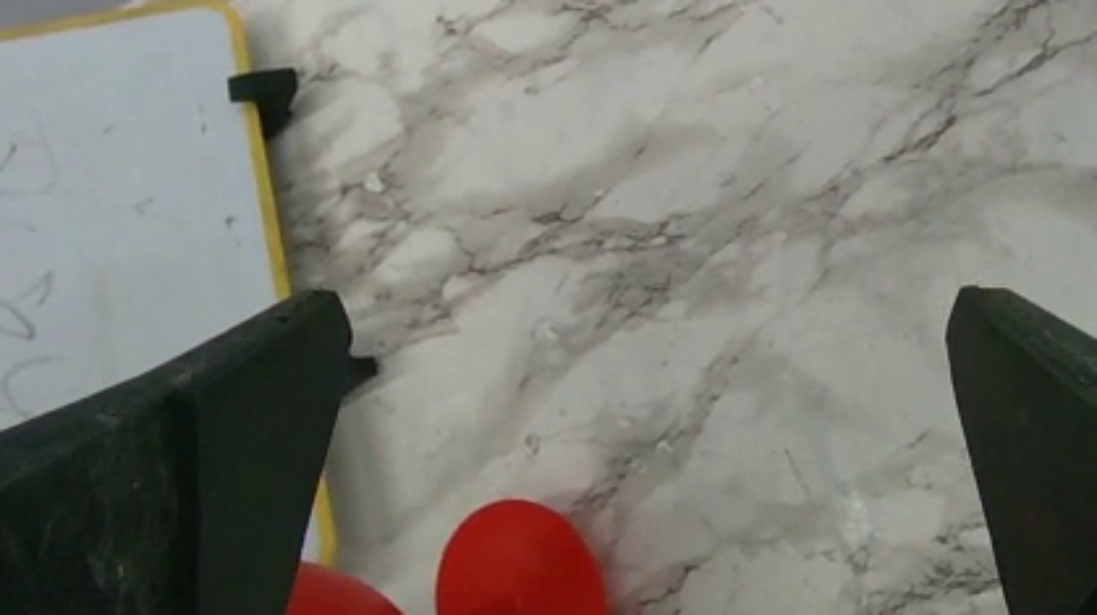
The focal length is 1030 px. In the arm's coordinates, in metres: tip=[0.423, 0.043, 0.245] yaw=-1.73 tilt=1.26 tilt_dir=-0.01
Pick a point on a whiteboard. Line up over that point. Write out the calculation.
Whiteboard: pixel (64, 202)
Spot straight below the gripper: (958, 440)
Gap right in the picture ≈ -0.366 m
Gap up in the picture ≈ 0.115 m
Picture right, in the arm's axes = (cos(yaw), sin(yaw)) = (cos(-1.73), sin(-1.73)) = (-0.159, -0.987)
Picture up, in the arm's axes = (-sin(yaw), cos(yaw)) = (0.987, -0.159)
Move = gap right × picture right + gap up × picture up = -0.366 × (-0.159, -0.987) + 0.115 × (0.987, -0.159) = (0.172, 0.343) m
New position = tip + move = (0.423, 0.043) + (0.172, 0.343) = (0.595, 0.386) m
Length of the move = √(0.172² + 0.343²) = 0.384 m
Lined up before moving (within 0.02 m)? 0.384 ≥ 0.02, so no
